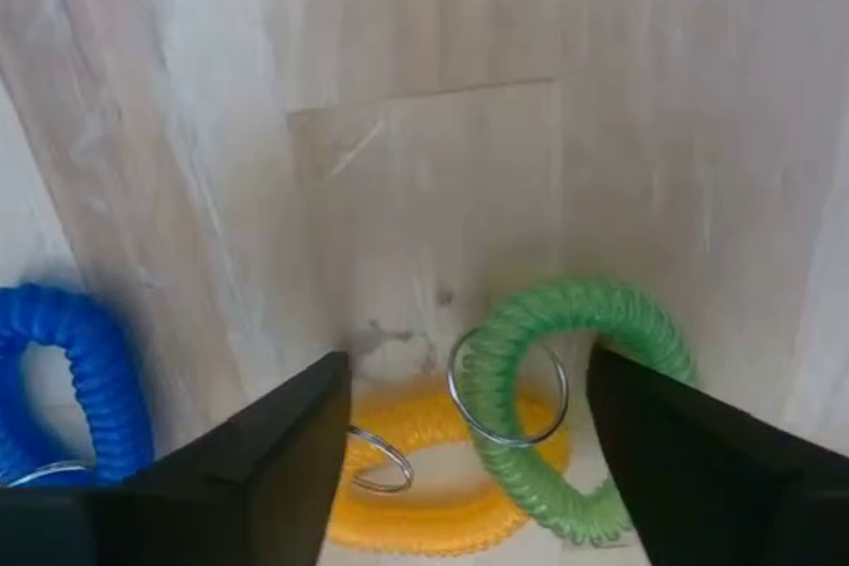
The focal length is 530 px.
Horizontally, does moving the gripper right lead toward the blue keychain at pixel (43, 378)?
No
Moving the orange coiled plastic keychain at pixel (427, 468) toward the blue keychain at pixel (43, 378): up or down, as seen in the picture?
Up
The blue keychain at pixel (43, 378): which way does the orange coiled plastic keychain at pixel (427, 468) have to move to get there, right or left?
Left
